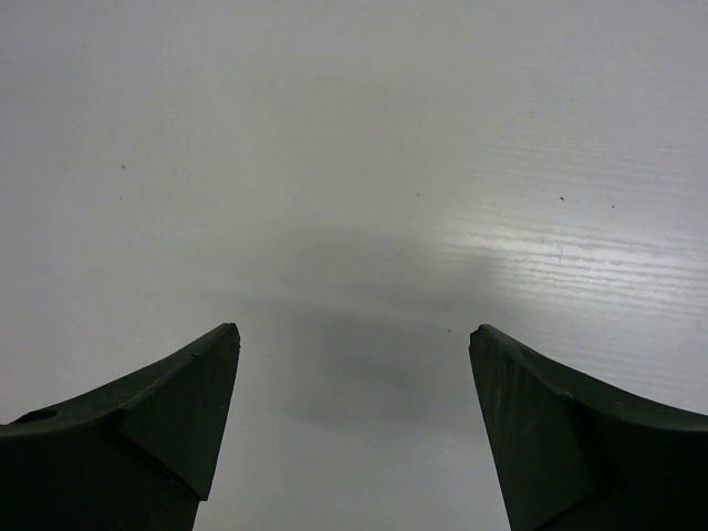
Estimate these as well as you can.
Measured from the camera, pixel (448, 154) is 0.249 metres away.
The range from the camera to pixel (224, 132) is 0.291 metres.
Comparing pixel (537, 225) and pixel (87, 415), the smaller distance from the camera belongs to pixel (87, 415).
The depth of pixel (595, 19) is 0.230 metres.
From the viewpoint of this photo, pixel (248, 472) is 0.286 metres away.
